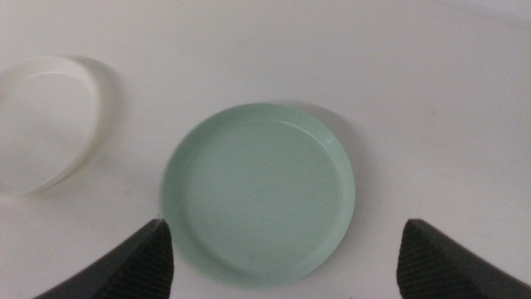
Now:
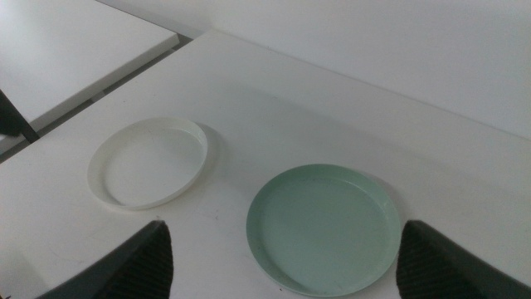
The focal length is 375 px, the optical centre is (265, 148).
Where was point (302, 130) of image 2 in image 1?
[225, 53]
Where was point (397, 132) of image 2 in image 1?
[348, 38]
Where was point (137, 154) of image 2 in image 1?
[14, 117]
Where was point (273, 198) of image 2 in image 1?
[194, 157]
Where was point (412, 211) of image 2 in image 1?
[370, 149]
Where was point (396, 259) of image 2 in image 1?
[351, 219]
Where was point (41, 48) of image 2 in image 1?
out of view
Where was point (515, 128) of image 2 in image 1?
[498, 13]
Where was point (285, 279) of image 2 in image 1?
[217, 267]
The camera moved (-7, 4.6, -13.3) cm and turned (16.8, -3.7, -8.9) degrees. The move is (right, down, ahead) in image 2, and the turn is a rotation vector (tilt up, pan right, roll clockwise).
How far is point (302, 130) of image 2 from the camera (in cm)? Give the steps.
Match in image 1: (225, 53)
Lens distortion: small
With the camera's turn undone = (225, 53) rotated by (-16.8, 3.7, 8.9) degrees = (257, 162)
Parallax in x = 257 - 302 = -45 px
Pixels from centre = 257 - 265 = -8 px
Depth = (focal length × move right - pixels from centre × move ahead) / parallax = (375 × (-7) - (-8) × (-13.3)) / (-45) = (-2625 - 106.4) / (-45) = -2731.4 / (-45) = 60.7 cm
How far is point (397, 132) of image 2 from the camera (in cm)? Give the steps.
Match in image 1: (348, 38)
Lens distortion: small
With the camera's turn undone = (348, 38) rotated by (-16.8, 3.7, 8.9) degrees = (378, 165)
Parallax in y = 165 - 132 = 33 px
Pixels from centre = 165 - 148 = 17 px
Depth = (focal length × move down - pixels from centre × move ahead) / parallax = (375 × 4.6 - 17 × (-13.3)) / 33 = (1725 - (-226.1)) / 33 = 1951.1 / 33 = 59.1 cm
